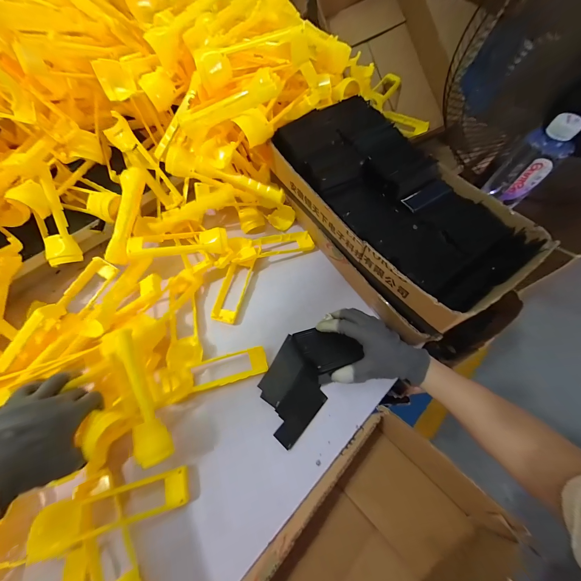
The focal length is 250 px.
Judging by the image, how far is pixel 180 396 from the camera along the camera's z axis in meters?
0.383

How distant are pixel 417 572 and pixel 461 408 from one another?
0.724 ft

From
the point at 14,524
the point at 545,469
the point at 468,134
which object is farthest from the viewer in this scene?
the point at 468,134

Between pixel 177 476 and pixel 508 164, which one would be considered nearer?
pixel 177 476

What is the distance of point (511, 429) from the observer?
29.7cm

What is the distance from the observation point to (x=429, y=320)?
0.334 m

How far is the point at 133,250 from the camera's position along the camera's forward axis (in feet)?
1.371

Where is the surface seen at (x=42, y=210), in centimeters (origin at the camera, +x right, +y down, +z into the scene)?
(-39.2, -12.6, 40.0)

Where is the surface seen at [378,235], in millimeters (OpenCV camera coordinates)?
(143, -89, 409)

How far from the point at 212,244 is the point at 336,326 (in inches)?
10.12

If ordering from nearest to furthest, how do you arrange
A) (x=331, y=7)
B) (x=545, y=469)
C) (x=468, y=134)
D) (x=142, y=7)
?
(x=545, y=469), (x=142, y=7), (x=331, y=7), (x=468, y=134)

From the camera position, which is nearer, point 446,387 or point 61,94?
point 446,387

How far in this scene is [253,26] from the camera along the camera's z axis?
38.5 cm

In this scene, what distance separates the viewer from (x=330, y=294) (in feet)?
1.893

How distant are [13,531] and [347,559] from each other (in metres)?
0.421

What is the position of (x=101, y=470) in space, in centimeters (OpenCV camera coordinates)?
(-25.1, 23.9, 33.5)

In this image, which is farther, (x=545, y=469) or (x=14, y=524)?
(x=14, y=524)

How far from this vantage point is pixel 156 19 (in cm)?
38.3

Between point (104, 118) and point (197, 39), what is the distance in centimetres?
22.5

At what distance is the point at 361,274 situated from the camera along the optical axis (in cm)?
40.6

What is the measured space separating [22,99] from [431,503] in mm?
825

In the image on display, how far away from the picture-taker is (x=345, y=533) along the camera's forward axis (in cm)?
33.6

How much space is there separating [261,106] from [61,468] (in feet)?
1.788
